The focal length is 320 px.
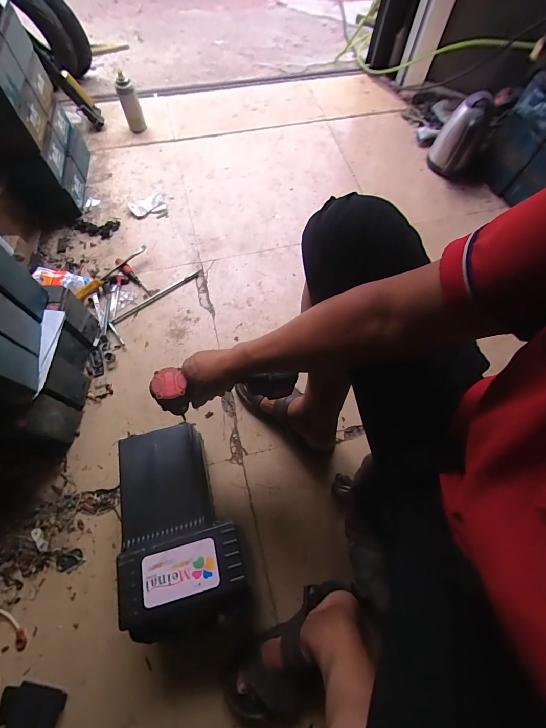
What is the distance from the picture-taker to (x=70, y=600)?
0.66 m

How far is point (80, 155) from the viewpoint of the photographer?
113.5 cm

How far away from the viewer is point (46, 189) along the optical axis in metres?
0.98

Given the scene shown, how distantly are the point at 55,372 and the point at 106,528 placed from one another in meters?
0.36

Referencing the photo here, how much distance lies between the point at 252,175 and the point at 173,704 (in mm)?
1436

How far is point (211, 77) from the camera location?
143.3cm

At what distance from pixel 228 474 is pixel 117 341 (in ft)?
1.52

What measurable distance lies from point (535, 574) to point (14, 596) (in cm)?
88.7

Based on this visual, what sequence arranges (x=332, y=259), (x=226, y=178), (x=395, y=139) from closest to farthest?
(x=332, y=259) < (x=226, y=178) < (x=395, y=139)

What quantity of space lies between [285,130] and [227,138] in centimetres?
23.5

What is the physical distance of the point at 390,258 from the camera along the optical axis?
421 mm

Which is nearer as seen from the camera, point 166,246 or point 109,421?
point 109,421

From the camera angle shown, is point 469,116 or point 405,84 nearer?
point 469,116

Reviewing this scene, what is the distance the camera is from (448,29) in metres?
1.19

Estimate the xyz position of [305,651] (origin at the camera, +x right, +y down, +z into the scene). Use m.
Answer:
(0.056, 0.492, 0.556)

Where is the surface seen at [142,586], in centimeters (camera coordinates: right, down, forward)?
(-21.3, 36.4, 53.1)

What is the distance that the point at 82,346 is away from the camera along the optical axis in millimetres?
828

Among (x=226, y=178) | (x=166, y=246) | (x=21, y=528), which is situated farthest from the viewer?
(x=226, y=178)

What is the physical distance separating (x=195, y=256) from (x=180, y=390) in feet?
2.01

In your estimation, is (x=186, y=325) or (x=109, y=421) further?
(x=186, y=325)

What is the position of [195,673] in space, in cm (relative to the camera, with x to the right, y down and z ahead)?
(-14.6, 58.1, 60.9)

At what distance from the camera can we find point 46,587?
664 millimetres

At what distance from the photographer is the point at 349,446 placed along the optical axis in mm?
798
